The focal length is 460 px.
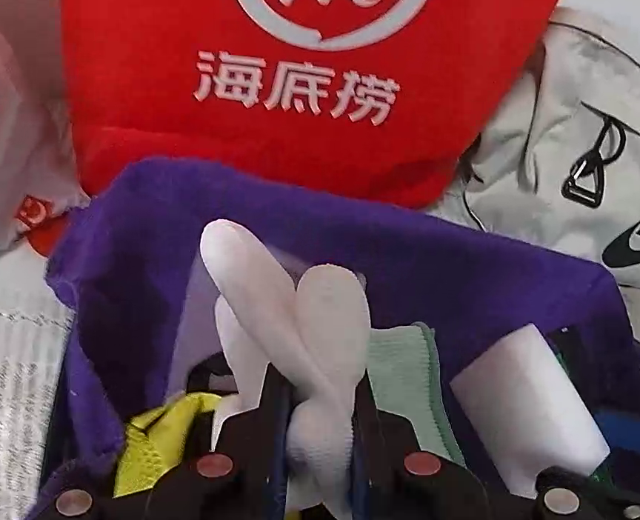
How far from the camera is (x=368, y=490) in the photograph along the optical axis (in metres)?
0.072

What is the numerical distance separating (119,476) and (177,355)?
0.067 metres

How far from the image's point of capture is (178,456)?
0.484ft

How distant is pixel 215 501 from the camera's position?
69 mm

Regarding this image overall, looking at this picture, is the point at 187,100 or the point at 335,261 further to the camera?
the point at 335,261

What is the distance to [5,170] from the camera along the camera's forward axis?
18.7 centimetres

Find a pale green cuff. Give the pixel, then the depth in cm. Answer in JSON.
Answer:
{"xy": [410, 376], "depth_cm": 14.8}

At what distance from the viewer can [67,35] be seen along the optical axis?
0.164 m

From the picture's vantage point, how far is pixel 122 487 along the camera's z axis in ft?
0.446

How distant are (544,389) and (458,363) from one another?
63 mm

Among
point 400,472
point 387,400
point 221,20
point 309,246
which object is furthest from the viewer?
point 309,246

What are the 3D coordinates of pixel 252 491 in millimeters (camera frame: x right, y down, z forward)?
(-12, 41, 73)

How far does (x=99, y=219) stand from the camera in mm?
195

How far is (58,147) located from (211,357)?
0.531 ft

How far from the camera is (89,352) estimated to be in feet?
0.484

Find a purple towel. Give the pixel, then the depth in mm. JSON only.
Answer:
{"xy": [470, 274], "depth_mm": 275}

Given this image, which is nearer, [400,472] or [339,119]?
[400,472]

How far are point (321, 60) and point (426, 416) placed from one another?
0.155 meters

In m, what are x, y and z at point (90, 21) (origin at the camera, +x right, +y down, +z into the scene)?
(-0.099, -0.104, 0.160)
